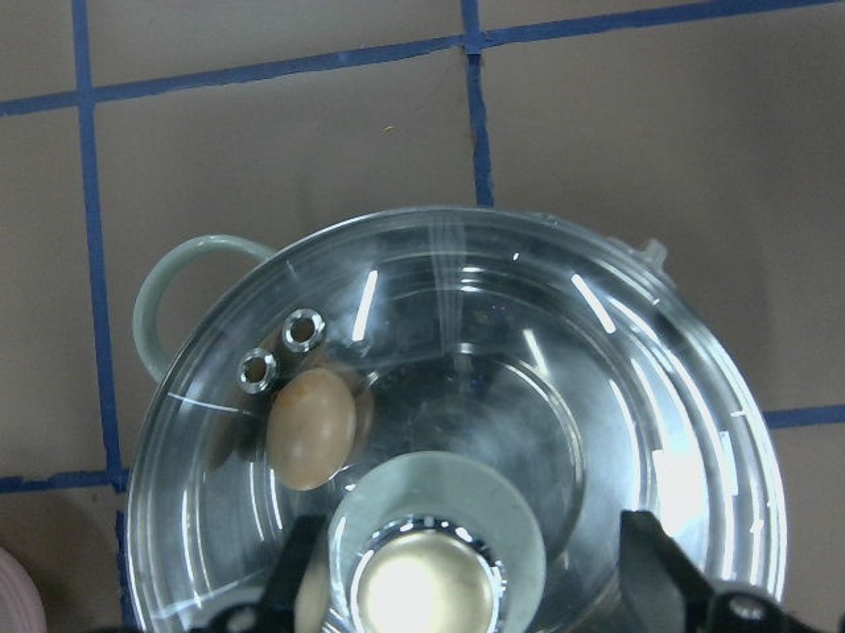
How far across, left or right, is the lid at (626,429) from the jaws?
8.2 centimetres to the right
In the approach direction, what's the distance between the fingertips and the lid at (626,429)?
12.8 centimetres
